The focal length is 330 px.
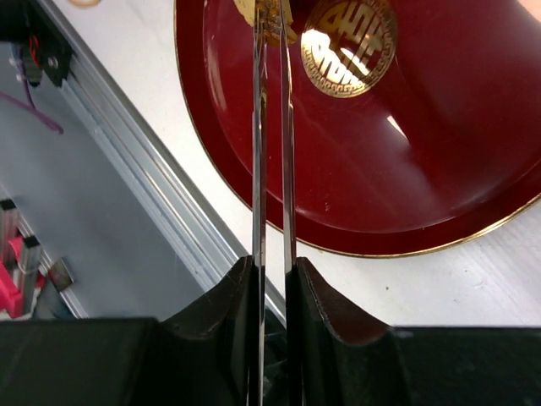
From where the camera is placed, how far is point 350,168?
25.4 centimetres

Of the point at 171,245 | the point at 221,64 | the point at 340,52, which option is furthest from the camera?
the point at 171,245

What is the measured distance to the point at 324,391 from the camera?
73mm

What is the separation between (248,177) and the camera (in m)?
0.310

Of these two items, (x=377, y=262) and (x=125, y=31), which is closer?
(x=377, y=262)

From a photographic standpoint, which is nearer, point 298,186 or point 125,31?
point 298,186

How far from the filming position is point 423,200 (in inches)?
9.05

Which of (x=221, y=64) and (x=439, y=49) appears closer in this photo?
(x=439, y=49)

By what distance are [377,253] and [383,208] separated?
1.33 inches

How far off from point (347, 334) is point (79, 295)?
789 millimetres

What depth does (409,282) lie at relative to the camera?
0.850ft

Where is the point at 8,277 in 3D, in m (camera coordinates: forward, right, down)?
(0.856, -0.700, 0.179)

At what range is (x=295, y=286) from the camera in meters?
0.123

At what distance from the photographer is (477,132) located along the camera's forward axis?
0.656 ft

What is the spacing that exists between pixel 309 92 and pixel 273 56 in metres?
0.043

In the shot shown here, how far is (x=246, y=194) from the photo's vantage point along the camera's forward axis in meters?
0.301

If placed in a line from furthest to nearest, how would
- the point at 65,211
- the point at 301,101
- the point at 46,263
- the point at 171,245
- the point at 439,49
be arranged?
the point at 46,263 → the point at 65,211 → the point at 171,245 → the point at 301,101 → the point at 439,49

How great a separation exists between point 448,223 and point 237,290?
0.174 metres

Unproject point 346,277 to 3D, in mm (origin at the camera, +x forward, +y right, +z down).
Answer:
(293, 61, 60)

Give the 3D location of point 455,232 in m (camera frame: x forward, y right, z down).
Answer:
(0.212, 0.114, 0.015)

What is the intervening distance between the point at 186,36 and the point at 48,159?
0.434 m

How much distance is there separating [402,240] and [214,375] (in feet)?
0.676

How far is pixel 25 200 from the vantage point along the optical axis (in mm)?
709
